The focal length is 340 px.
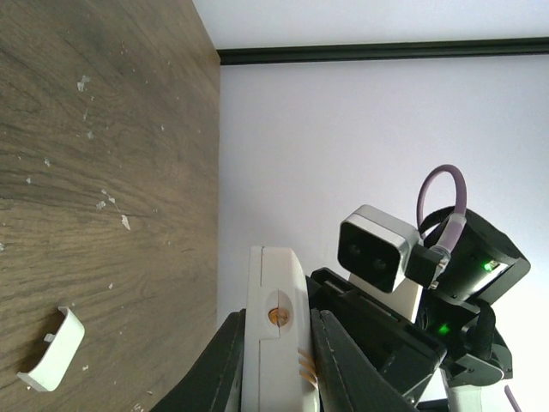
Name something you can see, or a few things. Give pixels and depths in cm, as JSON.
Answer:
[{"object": "remote", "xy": [274, 343], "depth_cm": 7.8}]

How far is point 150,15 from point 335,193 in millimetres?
534

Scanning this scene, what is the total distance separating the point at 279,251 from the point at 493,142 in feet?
2.94

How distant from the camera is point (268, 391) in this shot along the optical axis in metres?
0.07

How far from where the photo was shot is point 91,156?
1.040 feet

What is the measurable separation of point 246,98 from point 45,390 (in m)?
0.73

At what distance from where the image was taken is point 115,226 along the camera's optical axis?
358 millimetres

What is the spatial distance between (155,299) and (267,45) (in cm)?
65.7

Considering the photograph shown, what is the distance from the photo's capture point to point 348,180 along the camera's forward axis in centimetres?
82.0

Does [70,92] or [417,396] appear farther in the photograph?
[70,92]

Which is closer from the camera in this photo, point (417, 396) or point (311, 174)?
point (417, 396)

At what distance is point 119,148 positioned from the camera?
0.37 meters

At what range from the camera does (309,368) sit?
77mm

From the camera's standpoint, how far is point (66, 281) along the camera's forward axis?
0.923 ft

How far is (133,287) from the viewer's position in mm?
394

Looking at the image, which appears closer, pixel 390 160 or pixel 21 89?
pixel 21 89

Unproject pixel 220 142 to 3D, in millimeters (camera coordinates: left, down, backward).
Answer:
(145, -168, -843)

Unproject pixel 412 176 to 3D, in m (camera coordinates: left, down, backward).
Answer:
(-0.325, -0.079, -0.811)
